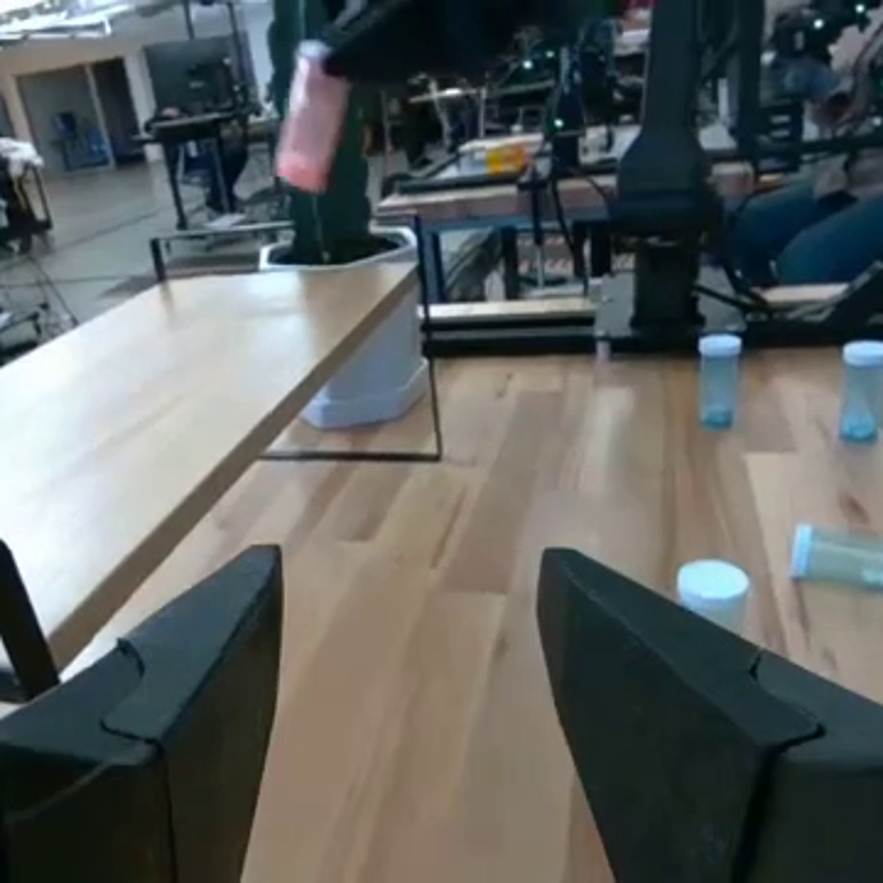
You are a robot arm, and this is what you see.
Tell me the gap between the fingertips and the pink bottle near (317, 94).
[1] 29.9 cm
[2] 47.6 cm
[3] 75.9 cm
1
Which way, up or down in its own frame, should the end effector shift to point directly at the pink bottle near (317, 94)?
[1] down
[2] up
2
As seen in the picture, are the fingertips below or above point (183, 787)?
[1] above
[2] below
1
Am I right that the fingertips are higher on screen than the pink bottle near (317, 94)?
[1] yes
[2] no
2
